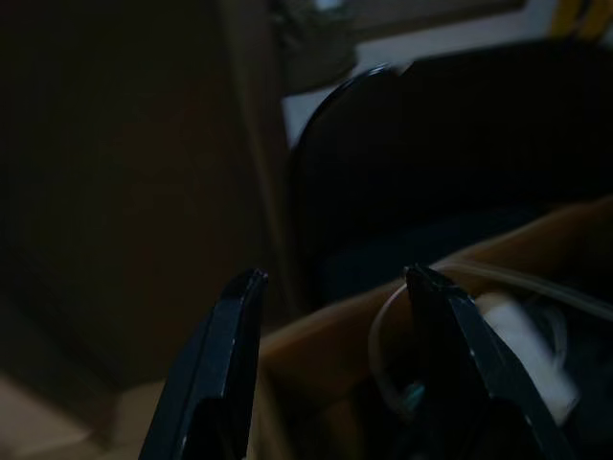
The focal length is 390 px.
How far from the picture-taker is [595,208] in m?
0.424

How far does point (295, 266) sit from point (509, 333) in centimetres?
22.9

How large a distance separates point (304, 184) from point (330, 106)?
7.9cm

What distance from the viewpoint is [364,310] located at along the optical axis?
1.198 feet

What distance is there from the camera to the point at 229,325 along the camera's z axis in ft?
0.252

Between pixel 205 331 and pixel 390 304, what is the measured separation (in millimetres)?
315

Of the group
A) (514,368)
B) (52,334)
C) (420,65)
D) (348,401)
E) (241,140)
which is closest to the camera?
(514,368)

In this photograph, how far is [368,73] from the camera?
1.237ft

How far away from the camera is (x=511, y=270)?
419 millimetres

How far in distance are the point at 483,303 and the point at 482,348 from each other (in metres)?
0.374

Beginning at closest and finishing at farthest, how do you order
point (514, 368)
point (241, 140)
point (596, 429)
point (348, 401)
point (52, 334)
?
point (514, 368) → point (596, 429) → point (348, 401) → point (241, 140) → point (52, 334)

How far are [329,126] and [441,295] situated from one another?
31.3 centimetres

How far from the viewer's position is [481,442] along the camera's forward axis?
0.223 feet

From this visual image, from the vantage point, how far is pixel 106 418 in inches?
35.53

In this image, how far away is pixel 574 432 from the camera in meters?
0.305

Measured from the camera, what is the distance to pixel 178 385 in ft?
0.221

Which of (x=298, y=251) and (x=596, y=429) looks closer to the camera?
(x=596, y=429)

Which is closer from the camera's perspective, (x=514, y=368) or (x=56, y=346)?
(x=514, y=368)

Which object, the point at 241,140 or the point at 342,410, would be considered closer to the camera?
the point at 342,410

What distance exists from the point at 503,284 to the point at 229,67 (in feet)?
1.321

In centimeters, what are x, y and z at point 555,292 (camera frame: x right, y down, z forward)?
(25.6, 6.7, 40.9)

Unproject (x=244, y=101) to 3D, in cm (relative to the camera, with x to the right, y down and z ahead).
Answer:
(-8.7, -16.9, 51.8)

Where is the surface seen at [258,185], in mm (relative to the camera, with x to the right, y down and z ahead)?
(-84, -70, 632)
